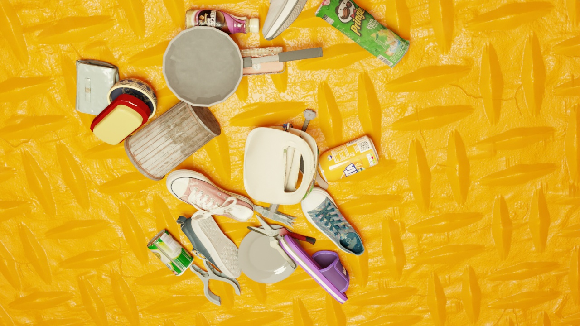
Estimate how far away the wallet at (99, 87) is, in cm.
101.5
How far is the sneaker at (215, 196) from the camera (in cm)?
104.3
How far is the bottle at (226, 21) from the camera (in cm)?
95.4
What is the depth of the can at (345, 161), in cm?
104.3
